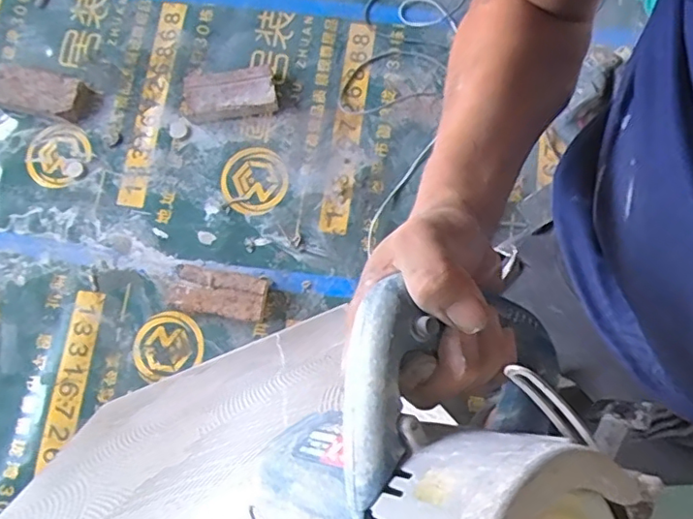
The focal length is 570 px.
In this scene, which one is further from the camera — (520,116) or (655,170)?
(520,116)

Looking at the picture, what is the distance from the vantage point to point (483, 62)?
392mm

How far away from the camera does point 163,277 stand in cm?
127.5

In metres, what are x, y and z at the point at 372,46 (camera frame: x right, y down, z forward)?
(0.065, -0.539, 1.440)

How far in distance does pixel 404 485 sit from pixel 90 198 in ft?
4.11

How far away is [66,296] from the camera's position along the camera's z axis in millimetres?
1252

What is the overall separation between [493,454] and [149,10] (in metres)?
1.47

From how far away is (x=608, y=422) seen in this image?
296mm

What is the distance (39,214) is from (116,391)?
450mm

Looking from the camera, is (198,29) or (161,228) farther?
(198,29)

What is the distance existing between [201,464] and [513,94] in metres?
0.53

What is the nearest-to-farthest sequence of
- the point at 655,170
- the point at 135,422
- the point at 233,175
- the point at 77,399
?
the point at 655,170
the point at 135,422
the point at 77,399
the point at 233,175

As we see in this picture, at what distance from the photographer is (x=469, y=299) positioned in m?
0.27

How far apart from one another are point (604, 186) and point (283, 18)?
125.0 cm

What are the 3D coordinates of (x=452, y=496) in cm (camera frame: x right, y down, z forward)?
(4.2, 9.5, 22.8)

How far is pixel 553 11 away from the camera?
15.79 inches

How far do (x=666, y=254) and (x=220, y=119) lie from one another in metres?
1.19

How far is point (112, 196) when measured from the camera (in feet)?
4.31

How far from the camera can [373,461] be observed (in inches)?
10.11

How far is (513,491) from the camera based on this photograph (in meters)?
0.22

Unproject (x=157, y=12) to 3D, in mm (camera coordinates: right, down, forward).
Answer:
(-479, -627, 1409)

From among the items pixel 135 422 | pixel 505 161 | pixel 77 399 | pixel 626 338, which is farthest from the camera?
pixel 77 399

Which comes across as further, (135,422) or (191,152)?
(191,152)
